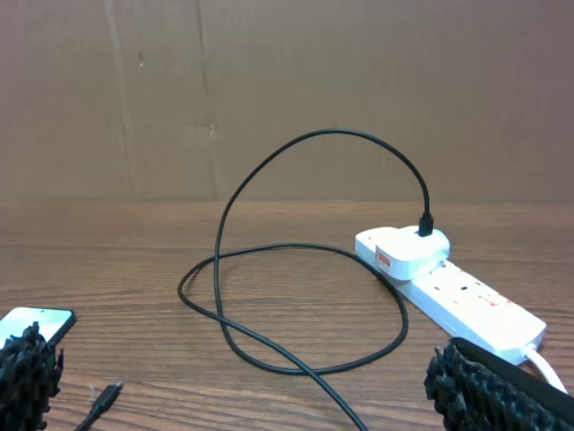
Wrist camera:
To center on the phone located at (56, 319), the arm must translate left.
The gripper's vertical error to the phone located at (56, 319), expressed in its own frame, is 18.3 centimeters down.
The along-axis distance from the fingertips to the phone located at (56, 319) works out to 23.2 centimeters.
